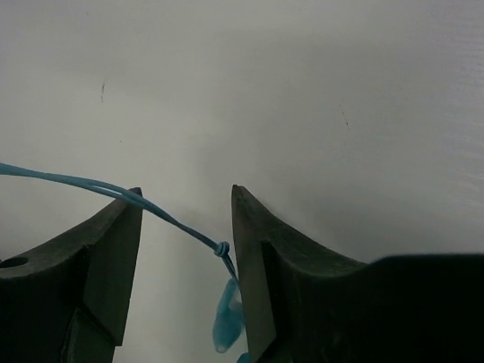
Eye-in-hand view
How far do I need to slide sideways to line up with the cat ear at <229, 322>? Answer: Right by 2.0 centimeters
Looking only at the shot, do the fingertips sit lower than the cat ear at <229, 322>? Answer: No
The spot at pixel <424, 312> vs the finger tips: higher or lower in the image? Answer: Lower
